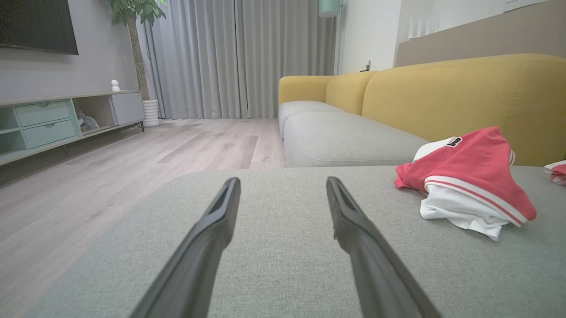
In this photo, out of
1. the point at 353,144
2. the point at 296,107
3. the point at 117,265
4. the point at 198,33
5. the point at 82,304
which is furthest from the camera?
the point at 198,33

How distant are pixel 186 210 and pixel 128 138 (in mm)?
2660

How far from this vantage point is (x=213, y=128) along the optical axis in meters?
2.968

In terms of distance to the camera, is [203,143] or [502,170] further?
[203,143]

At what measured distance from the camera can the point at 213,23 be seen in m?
3.353

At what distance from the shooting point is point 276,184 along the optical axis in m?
0.424

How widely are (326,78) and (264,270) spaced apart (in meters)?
2.976

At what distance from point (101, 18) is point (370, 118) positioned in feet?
10.756

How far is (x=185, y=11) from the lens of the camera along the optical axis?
327.9 cm

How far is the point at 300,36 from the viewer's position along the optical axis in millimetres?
3481

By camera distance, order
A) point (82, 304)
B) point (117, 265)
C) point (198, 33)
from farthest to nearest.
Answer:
1. point (198, 33)
2. point (117, 265)
3. point (82, 304)

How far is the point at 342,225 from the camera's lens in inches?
3.30

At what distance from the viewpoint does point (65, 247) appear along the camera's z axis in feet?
2.590

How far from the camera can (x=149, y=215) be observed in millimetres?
344

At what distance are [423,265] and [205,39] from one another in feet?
13.530

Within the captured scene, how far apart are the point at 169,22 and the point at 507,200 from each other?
172.86 inches

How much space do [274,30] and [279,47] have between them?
25.9 centimetres

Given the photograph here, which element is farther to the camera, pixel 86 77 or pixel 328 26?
pixel 328 26

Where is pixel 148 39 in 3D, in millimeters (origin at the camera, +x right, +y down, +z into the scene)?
(-2176, -2087, 3378)

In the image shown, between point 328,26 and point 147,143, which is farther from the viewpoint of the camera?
point 328,26

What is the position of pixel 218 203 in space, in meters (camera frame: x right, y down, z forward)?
(-0.026, 0.014, 0.086)

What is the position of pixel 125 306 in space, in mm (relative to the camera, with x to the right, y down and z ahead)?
(-152, 134, 199)

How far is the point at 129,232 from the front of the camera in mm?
305
